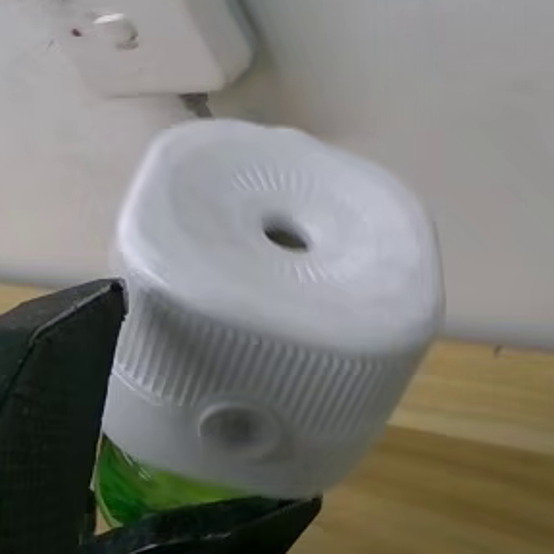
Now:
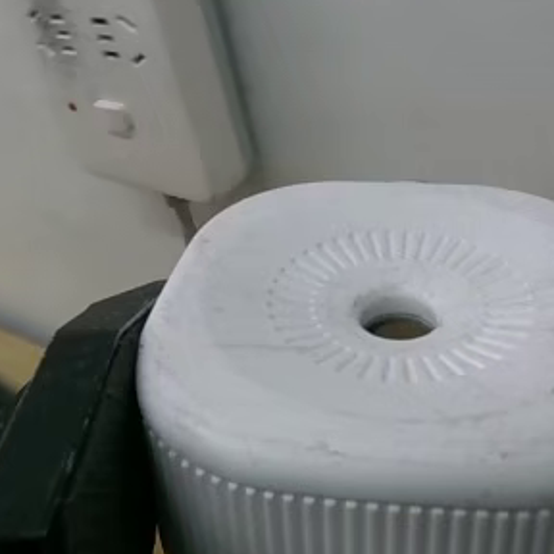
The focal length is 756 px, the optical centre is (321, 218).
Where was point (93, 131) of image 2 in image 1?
[99, 52]
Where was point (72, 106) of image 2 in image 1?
[75, 32]
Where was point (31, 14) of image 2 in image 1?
out of view
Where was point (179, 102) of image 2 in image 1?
out of view
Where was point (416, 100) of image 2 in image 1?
out of view
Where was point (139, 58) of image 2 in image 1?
out of view
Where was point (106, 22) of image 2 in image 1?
out of view
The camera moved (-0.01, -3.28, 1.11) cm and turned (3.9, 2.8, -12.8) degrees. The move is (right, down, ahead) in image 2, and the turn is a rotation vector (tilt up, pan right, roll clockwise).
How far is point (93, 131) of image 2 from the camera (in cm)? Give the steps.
Same point in image 1: (99, 52)
Lens distortion: small
Corrected for the turn = (99, 52) rotated by (-3.9, -2.8, 12.8) degrees = (99, 54)
Parallax in y = 54 - 131 = -77 px
Pixels from centre = 54 - 218 = -164 px
Depth = (focal length × move down - pixels from centre × move ahead) / parallax = (756 × (-3.28) - (-164) × 1.11) / (-77) = (-2479.68 - (-182.04)) / (-77) = -2297.64 / (-77) = 29.8 cm
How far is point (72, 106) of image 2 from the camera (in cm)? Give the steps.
Same point in image 1: (75, 32)
Lens distortion: small
Corrected for the turn = (75, 32) rotated by (-3.9, -2.8, 12.8) degrees = (80, 29)
Parallax in y = 29 - 106 = -77 px
Pixels from centre = 29 - 218 = -189 px
Depth = (focal length × move down - pixels from centre × move ahead) / parallax = (756 × (-3.28) - (-189) × 1.11) / (-77) = (-2479.68 - (-209.79)) / (-77) = -2269.89 / (-77) = 29.5 cm
